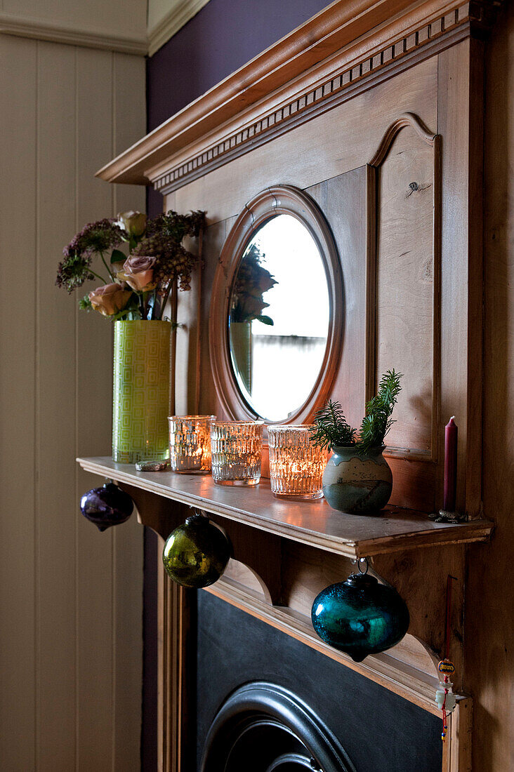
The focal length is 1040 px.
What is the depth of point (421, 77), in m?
1.431
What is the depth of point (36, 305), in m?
2.381
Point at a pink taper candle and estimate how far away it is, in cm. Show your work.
Location: (450, 464)
Edge pixels: (449, 511), (452, 415)
Apparent size = √((452 − 449)² + (511 − 415)²) = 96 px
True size ≈ 12.4 cm
Depth = focal length × true size ÷ apparent size = 1040 × 12.4 ÷ 96 = 134.3 cm
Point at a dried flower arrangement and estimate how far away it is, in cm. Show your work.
Location: (131, 269)
Edge pixels: (57, 285), (202, 224)
Apparent size = √((202 − 57)² + (285 − 224)²) = 157 px
True size ≈ 29.8 cm
Depth = focal length × true size ÷ apparent size = 1040 × 29.8 ÷ 157 = 197.4 cm
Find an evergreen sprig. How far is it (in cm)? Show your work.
Location: (370, 424)
Edge pixels: (314, 445), (400, 391)
Apparent size = √((400 − 314)² + (445 − 391)²) = 102 px
True size ≈ 13.8 cm
Depth = focal length × true size ÷ apparent size = 1040 × 13.8 ÷ 102 = 140.7 cm
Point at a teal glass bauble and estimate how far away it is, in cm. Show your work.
Location: (360, 616)
Edge pixels: (312, 611), (408, 620)
Apparent size = √((408 − 312)² + (620 − 611)²) = 96 px
True size ≈ 12.3 cm
Depth = focal length × true size ÷ apparent size = 1040 × 12.3 ÷ 96 = 133.2 cm
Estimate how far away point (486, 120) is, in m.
1.365
